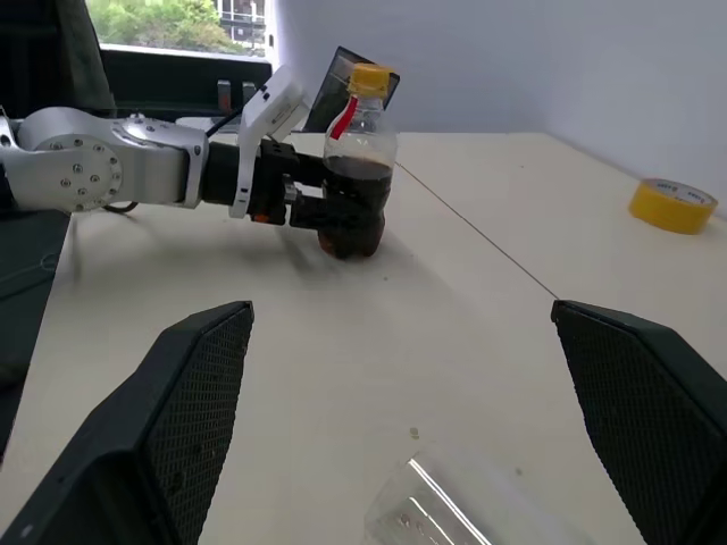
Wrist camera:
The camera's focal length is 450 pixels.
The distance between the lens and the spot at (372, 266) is 15.4 in.
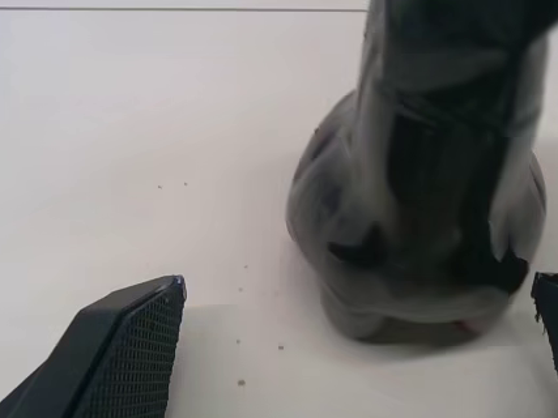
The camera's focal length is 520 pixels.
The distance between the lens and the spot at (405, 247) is 3.1 in.
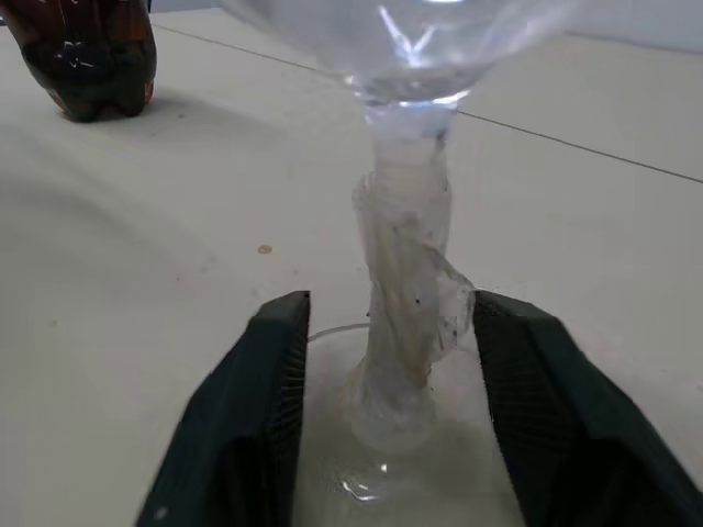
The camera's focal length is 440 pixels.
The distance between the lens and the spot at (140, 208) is 7.0 in.
